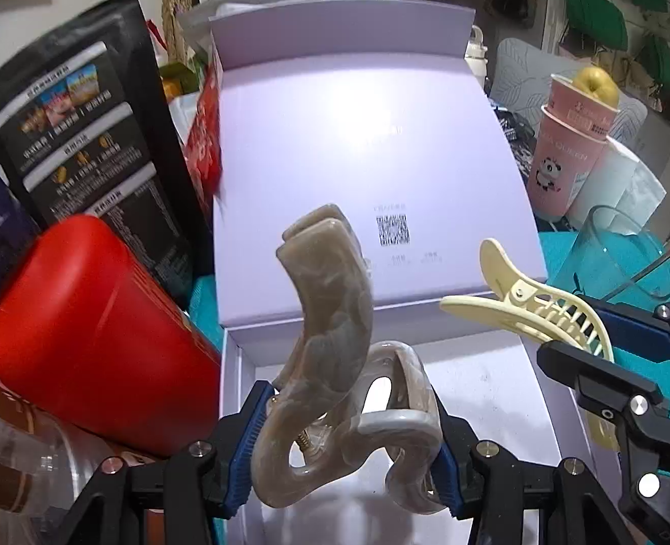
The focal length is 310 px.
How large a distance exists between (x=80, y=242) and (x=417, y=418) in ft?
0.477

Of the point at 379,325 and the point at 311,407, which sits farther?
the point at 379,325

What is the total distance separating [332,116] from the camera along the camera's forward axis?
0.207 m

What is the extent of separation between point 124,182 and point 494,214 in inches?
9.90

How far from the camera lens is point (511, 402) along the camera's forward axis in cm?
18.4

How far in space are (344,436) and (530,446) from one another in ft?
0.571

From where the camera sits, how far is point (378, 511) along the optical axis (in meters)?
0.147

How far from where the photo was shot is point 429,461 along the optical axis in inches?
3.00

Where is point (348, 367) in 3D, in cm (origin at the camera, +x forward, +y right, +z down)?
(6.7, 0.3, 2.1)

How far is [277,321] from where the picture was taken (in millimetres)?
178

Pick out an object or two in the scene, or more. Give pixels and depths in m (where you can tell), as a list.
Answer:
- black pouch [88,116]
- red canister [88,330]: 0.096 m
- open lilac box [557,421]: 0.161 m

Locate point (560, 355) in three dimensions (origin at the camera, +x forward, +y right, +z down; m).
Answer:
(0.087, 0.081, 0.027)

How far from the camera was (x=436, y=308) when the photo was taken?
7.39 inches

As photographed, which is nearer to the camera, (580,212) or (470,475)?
(470,475)

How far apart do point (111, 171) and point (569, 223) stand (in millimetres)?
484

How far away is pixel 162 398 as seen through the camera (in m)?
0.139

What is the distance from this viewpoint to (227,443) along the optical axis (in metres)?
0.074

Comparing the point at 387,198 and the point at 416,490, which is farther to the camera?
the point at 387,198
